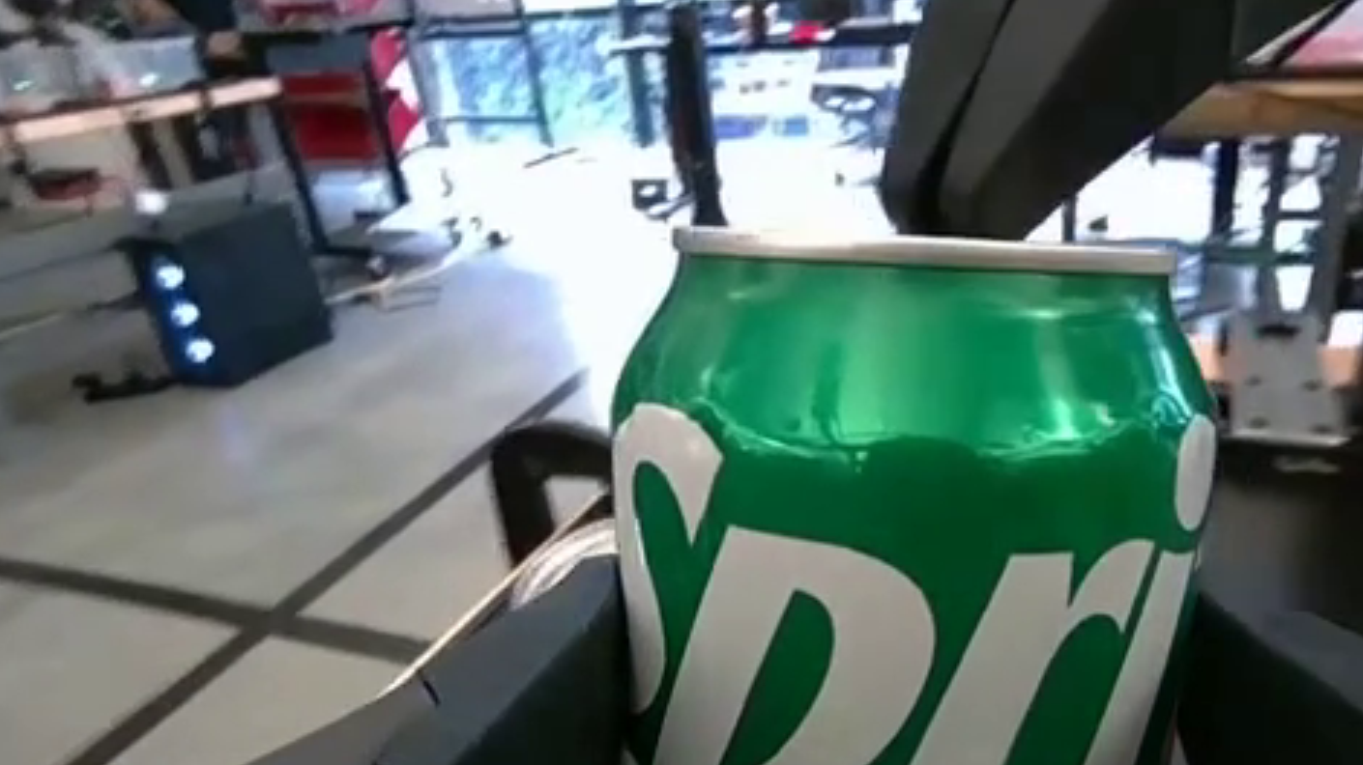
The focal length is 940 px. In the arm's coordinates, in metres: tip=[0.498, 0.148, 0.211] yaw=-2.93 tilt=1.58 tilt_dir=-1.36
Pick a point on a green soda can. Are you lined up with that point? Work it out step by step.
Green soda can: pixel (909, 583)
Spot straight below the gripper: (902, 609)
Offset right in the image ≈ 0.000 m
Offset up in the image ≈ -0.029 m (as if seen from straight overhead; perspective puts the point's pixel above the landing spot)
Image right, in the arm's axes = (cos(yaw), sin(yaw)) = (cos(-2.93), sin(-2.93)) = (-0.978, -0.210)
Image up, in the arm's axes = (-sin(yaw), cos(yaw)) = (0.210, -0.978)
Move = offset right · image right + offset up · image up = 0.000 · (-0.978, -0.210) + (-0.029) · (0.210, -0.978) = (-0.006, 0.028) m
New position = tip + move = (0.498, 0.148) + (-0.006, 0.028) = (0.492, 0.176) m
Distance to move = √((-0.006)² + 0.028²) = 0.029 m
Lined up (within 0.02 m)? 0.029 ≥ 0.02, so no
